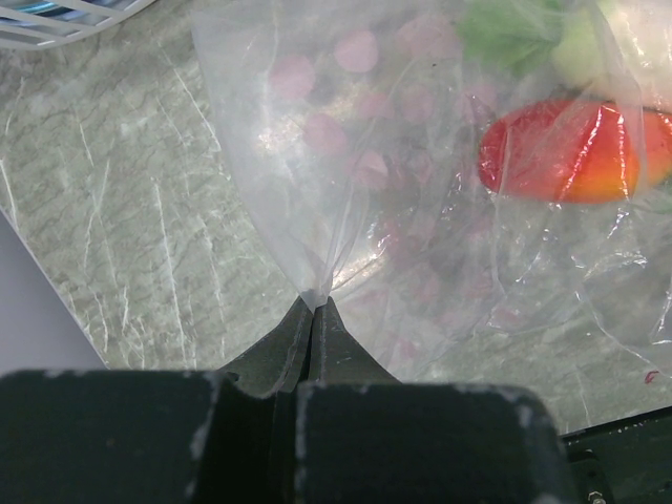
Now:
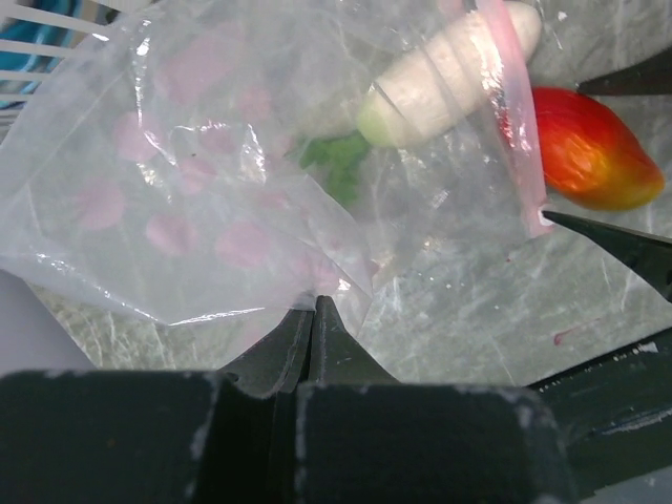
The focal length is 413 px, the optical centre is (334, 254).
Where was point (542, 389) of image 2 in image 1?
[621, 429]
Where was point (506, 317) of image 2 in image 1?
[597, 346]
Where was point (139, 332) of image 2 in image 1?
[159, 316]
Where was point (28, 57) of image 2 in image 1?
out of view
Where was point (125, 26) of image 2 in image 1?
out of view
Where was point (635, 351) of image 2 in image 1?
out of view
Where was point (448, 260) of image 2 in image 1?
[545, 275]
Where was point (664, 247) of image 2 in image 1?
moved
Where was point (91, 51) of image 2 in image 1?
out of view
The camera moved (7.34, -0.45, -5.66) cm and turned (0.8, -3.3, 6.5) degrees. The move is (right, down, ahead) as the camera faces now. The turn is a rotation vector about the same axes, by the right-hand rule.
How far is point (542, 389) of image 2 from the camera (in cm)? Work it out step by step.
In image 1: (621, 429)
Lens distortion: small
Corrected for the turn = (621, 429) rotated by (-0.8, 3.3, -6.5) degrees = (679, 407)
Parallax in x = 679 − 542 = 137 px
Pixels from centre = 679 − 334 = 345 px
Depth = (focal length × move right − pixels from centre × move ahead) / parallax = (413 × 7.34 − 345 × (-5.66)) / 137 = (3031.42 − (-1952.7)) / 137 = 4984.12 / 137 = 36.4 cm
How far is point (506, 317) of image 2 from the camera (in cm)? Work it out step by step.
In image 1: (597, 346)
Lens distortion: small
Corrected for the turn = (597, 346) rotated by (-0.8, 3.3, -6.5) degrees = (642, 323)
Parallax in x = 642 − 506 = 136 px
Pixels from centre = 642 − 334 = 308 px
Depth = (focal length × move right − pixels from centre × move ahead) / parallax = (413 × 7.34 − 308 × (-5.66)) / 136 = (3031.42 − (-1743.28)) / 136 = 4774.7 / 136 = 35.1 cm
